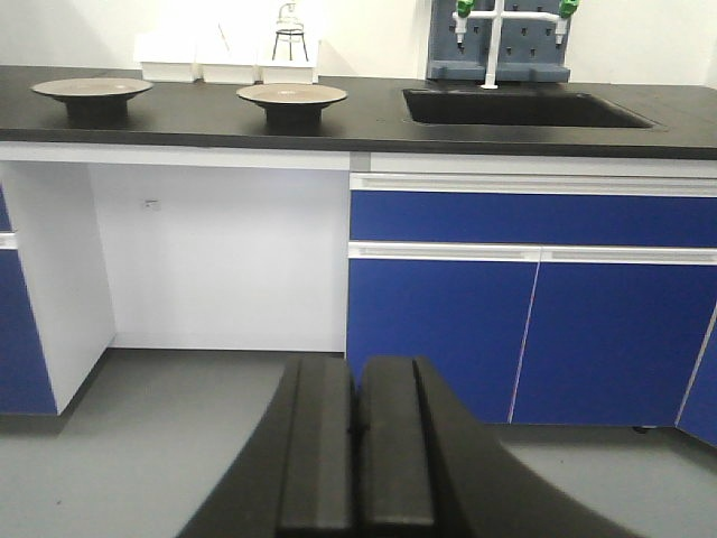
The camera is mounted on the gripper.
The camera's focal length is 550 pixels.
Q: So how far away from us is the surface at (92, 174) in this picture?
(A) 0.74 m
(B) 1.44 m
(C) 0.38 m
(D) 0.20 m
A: (B) 1.44 m
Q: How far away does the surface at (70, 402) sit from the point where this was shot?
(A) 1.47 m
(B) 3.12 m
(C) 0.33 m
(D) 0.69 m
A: (A) 1.47 m
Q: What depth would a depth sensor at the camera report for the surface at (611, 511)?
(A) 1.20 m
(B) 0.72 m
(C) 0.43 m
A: (A) 1.20 m
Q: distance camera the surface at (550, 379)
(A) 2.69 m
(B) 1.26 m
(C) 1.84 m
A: (B) 1.26 m
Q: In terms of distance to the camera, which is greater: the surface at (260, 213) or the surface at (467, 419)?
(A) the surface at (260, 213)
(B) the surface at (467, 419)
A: (A) the surface at (260, 213)
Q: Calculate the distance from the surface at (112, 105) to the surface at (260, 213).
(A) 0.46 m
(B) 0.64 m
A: (A) 0.46 m
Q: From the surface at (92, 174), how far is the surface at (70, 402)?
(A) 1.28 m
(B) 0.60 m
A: (B) 0.60 m
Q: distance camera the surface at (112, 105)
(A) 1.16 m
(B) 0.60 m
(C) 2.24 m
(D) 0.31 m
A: (A) 1.16 m
